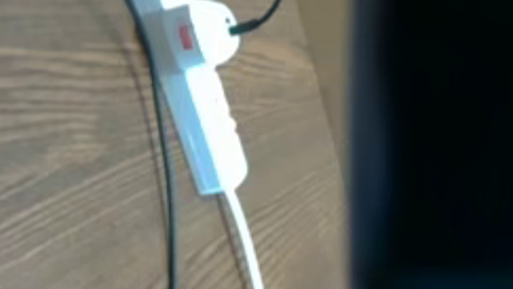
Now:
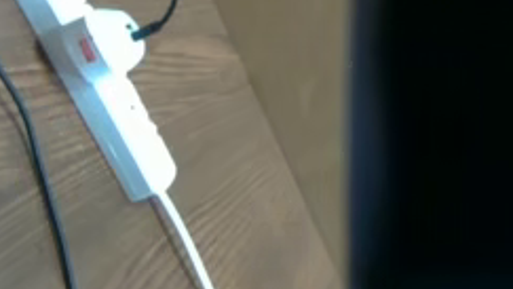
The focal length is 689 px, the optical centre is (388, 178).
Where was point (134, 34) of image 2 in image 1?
[231, 29]
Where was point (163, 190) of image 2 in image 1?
[232, 188]
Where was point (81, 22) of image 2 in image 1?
[184, 9]
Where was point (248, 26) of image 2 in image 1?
[328, 38]
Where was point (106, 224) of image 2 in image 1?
[175, 213]
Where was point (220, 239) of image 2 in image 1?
[275, 245]
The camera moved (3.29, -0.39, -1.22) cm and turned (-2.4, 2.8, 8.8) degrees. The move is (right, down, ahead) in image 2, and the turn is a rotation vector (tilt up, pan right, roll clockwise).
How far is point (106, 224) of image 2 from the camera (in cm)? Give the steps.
Match in image 1: (175, 213)
Lens distortion: small
Corrected for the turn = (175, 213) rotated by (2.4, -2.8, -8.8) degrees = (144, 220)
Shift in x = 144 - 106 = 38 px
Pixels from centre = 144 - 388 = -244 px
Depth = (focal length · move right - pixels from centre · move ahead) / shift = (689 · 3.29 - (-244) · (-1.22)) / 38 = (2266.81 - 297.68) / 38 = 1969.13 / 38 = 51.8 cm
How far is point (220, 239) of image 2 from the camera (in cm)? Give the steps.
Match in image 1: (275, 245)
Lens distortion: small
Corrected for the turn = (275, 245) rotated by (2.4, -2.8, -8.8) degrees = (250, 236)
Shift in x = 250 - 220 = 30 px
Pixels from centre = 250 - 388 = -138 px
Depth = (focal length · move right - pixels from centre · move ahead) / shift = (689 · 3.29 - (-138) · (-1.22)) / 30 = (2266.81 - 168.36) / 30 = 2098.45 / 30 = 69.9 cm
